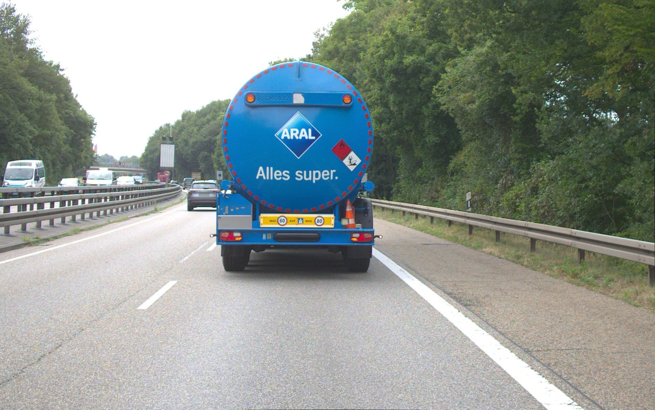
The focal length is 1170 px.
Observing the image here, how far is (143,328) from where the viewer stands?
1204cm

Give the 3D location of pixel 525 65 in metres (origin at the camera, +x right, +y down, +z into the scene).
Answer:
(6.18, -4.16, 36.16)

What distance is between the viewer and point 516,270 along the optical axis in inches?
797

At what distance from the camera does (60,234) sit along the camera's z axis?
30958 millimetres

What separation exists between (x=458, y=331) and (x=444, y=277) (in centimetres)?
664

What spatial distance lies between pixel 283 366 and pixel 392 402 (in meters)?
1.72

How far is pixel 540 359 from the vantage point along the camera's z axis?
10308 mm

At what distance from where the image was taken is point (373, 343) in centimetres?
1106

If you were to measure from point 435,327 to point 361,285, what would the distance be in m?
4.77

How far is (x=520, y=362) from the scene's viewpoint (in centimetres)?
1003

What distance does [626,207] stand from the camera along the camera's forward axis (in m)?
31.5

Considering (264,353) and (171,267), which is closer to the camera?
(264,353)

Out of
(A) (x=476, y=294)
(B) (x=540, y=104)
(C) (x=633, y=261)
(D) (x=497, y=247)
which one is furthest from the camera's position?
(B) (x=540, y=104)

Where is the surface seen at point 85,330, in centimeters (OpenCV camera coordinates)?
(-241, 130, 1176)

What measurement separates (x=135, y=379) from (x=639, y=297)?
8.67 meters

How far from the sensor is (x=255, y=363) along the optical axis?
982cm

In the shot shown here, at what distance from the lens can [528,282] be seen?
705 inches

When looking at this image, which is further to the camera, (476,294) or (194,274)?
(194,274)

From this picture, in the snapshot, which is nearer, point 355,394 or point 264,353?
point 355,394

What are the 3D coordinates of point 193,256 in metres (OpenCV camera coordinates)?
(-2.62, 1.10, 23.25)

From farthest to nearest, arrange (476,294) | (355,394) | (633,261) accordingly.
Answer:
(633,261), (476,294), (355,394)

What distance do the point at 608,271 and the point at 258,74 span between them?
625cm

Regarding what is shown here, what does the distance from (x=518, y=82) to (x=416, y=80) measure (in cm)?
1641
